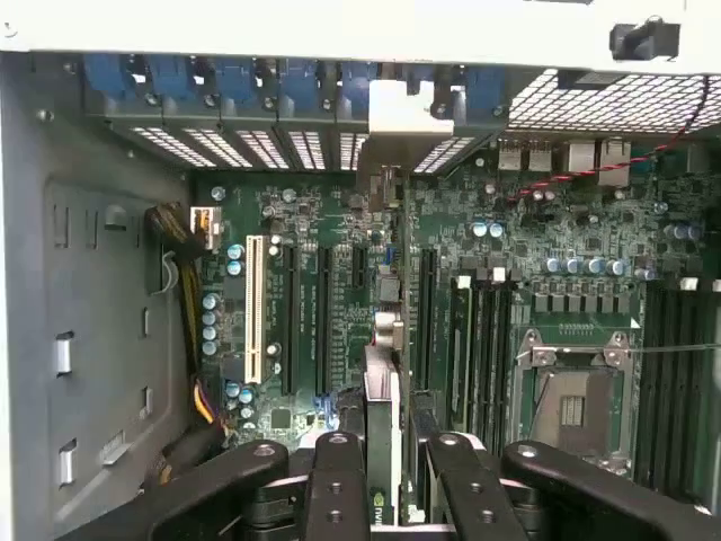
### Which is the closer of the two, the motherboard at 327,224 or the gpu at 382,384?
Looks like the gpu.

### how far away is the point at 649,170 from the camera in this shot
The point at 649,170 sits about 27.0 cm away.

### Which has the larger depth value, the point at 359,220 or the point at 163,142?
The point at 359,220, it's more distant.

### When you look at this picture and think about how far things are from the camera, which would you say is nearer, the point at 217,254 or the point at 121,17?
The point at 121,17 is the nearer one.

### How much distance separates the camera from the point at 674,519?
7.6 cm or so.

